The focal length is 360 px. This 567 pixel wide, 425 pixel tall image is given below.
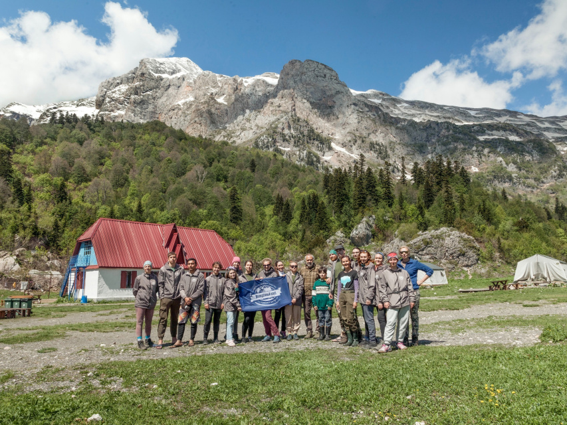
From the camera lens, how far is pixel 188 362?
7871 millimetres

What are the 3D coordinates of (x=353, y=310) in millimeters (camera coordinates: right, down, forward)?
(1979, 2787, 10339)

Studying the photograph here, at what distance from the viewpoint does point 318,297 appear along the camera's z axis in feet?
36.5

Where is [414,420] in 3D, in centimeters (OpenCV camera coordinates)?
(160, 254, 445)

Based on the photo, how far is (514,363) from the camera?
6368mm

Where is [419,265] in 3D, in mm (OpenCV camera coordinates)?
(3851, 1527, 10361)

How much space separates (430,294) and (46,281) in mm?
44700

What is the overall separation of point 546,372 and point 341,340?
219 inches

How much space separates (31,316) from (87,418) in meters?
20.4

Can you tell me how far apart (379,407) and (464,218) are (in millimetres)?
77782

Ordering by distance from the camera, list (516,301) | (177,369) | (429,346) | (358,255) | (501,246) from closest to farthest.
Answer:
(177,369) → (429,346) → (358,255) → (516,301) → (501,246)

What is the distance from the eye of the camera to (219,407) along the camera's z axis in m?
5.16

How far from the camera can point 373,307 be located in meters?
10.2

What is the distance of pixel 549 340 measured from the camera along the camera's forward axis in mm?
8835

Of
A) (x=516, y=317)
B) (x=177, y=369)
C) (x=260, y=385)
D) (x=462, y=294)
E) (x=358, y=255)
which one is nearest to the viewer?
(x=260, y=385)

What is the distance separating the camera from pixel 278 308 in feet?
37.9

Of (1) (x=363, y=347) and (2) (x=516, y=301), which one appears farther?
(2) (x=516, y=301)

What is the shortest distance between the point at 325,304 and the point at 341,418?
6.50 m

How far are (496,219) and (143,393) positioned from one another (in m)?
85.6

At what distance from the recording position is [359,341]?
10.4 meters

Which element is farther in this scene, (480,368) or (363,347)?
(363,347)

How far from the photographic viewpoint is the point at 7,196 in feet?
223

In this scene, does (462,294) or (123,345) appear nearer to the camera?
(123,345)
